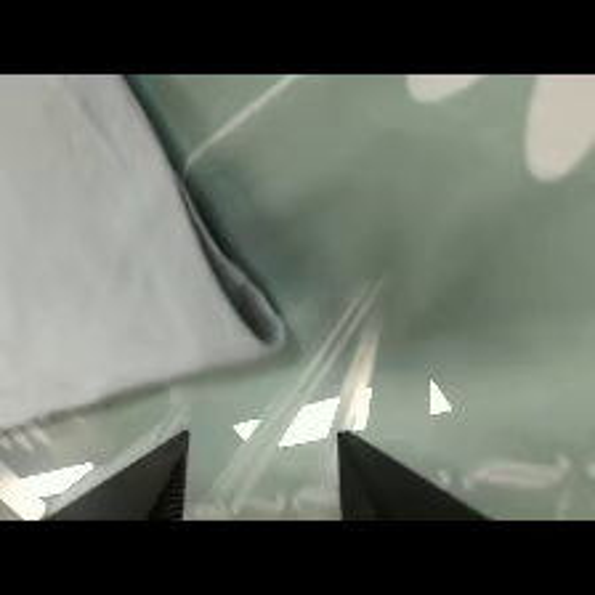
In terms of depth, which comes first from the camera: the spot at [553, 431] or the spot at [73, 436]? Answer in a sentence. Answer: The spot at [553, 431] is nearer.
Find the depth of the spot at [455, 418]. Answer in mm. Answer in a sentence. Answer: It's roughly 182 mm from the lens.
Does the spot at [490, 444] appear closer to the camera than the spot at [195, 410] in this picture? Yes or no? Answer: Yes
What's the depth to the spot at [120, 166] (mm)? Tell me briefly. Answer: Close to 183 mm.
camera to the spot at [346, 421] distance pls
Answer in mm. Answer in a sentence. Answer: The camera is 205 mm from the spot at [346, 421].
